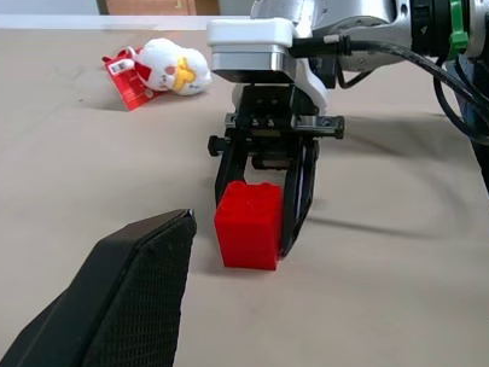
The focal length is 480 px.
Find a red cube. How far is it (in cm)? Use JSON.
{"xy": [249, 225], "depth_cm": 25.1}
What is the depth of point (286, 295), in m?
0.259
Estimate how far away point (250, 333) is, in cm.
23.8
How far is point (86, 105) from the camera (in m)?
0.479
